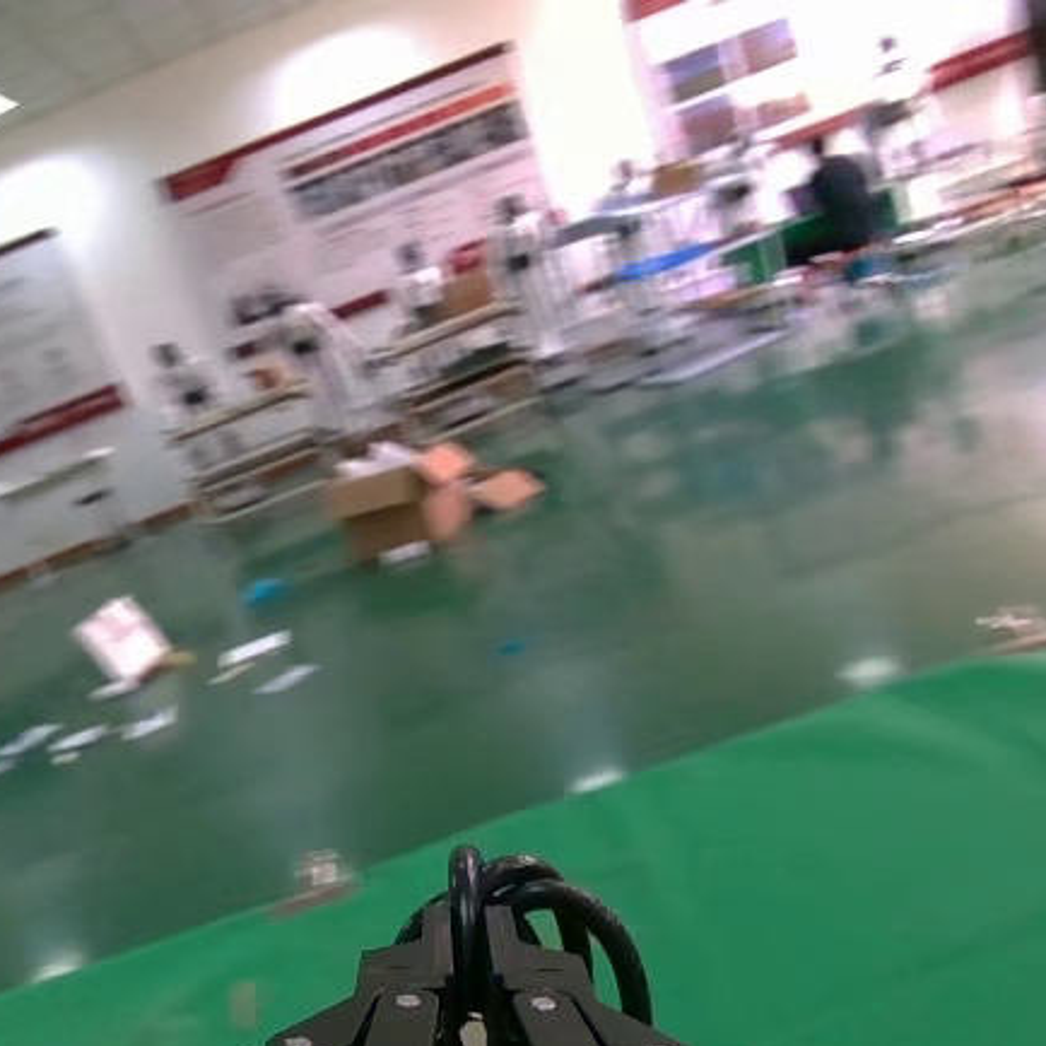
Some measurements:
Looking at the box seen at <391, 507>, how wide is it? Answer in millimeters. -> I'd say 356 millimeters.
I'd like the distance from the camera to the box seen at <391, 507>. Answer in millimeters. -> Close to 4418 millimeters.
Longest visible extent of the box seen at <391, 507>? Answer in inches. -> close to 23.8 inches
